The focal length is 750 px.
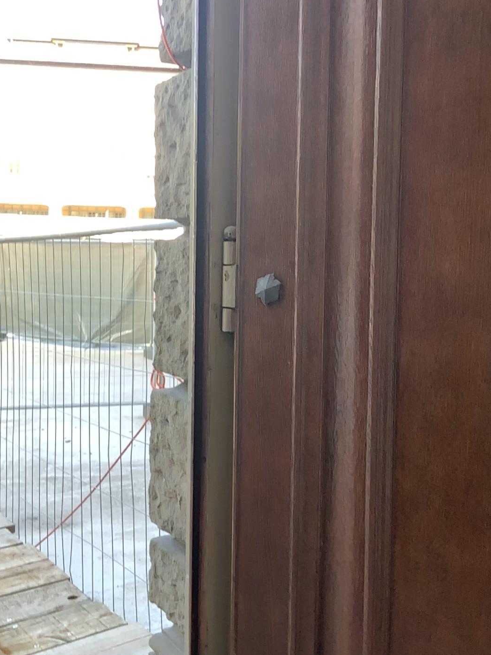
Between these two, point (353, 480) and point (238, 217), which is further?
point (238, 217)

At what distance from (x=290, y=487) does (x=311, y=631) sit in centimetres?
29

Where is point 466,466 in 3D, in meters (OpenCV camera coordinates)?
(0.40, 0.25, 1.38)

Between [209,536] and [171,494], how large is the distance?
0.76 metres

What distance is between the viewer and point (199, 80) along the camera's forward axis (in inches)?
64.9

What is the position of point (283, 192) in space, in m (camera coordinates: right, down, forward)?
(0.08, -0.27, 1.51)

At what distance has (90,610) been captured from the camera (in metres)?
3.37

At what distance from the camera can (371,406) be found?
144 centimetres

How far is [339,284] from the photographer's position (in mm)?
1463

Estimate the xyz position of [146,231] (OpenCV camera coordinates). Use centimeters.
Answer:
(-33, -32, 249)

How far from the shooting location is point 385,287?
1.42 metres

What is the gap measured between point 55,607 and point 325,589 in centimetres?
221

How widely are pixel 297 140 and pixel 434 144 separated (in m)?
0.28

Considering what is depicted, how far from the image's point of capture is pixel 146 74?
7.97 ft

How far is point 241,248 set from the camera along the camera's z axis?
158cm

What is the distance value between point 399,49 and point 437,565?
965mm

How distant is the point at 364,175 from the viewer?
142 centimetres

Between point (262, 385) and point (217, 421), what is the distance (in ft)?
0.53

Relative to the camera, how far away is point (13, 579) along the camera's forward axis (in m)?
3.62
